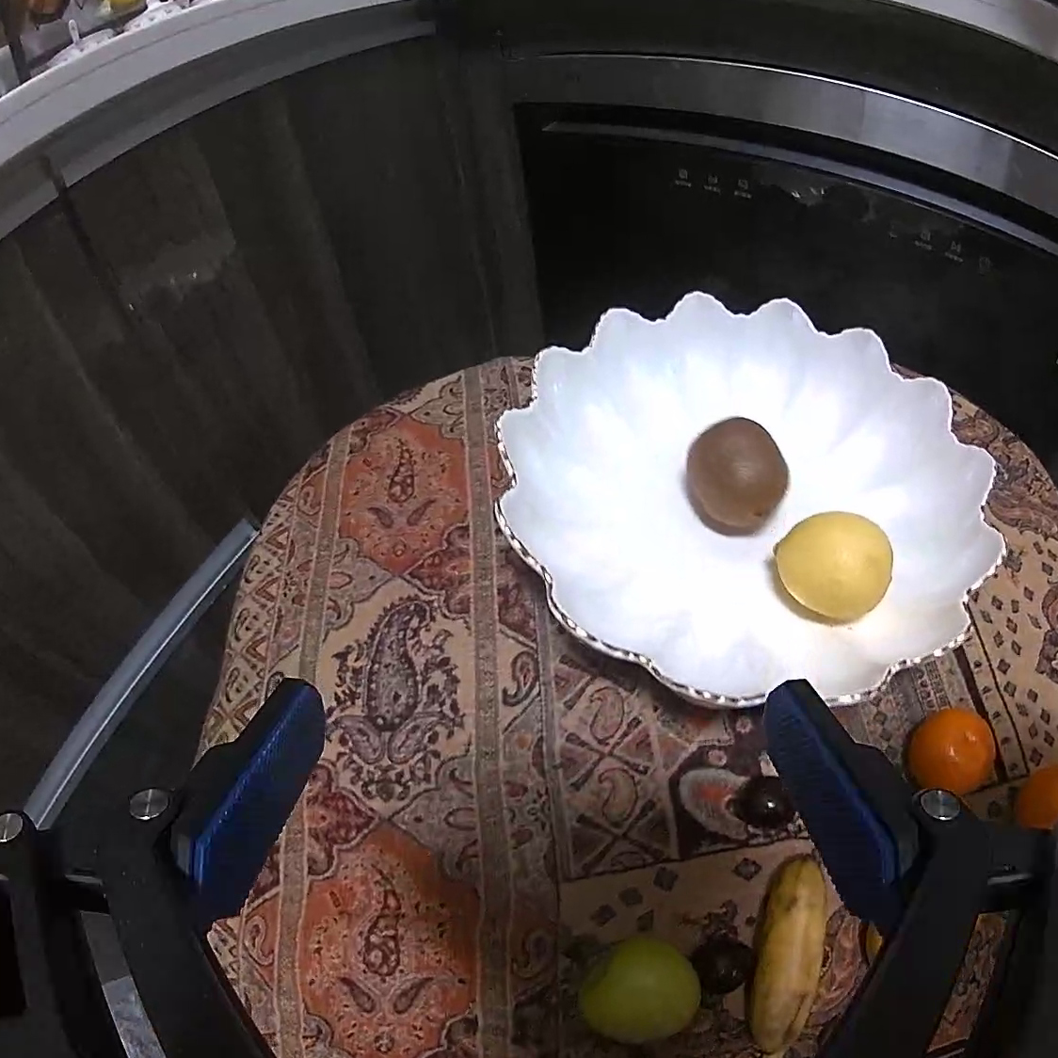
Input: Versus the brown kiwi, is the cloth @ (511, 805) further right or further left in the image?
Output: left
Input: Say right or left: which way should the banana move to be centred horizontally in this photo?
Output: left
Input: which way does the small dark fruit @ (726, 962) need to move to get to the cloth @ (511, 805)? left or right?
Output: left
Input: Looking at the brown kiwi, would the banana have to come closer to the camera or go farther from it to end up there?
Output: farther
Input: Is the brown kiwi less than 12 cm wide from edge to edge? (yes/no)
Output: yes
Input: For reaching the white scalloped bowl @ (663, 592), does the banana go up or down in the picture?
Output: up
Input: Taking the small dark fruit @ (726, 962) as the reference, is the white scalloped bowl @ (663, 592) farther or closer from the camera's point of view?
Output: farther
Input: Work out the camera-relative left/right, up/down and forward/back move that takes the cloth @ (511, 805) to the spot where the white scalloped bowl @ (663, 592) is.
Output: right: 8 cm; up: 10 cm; forward: 5 cm
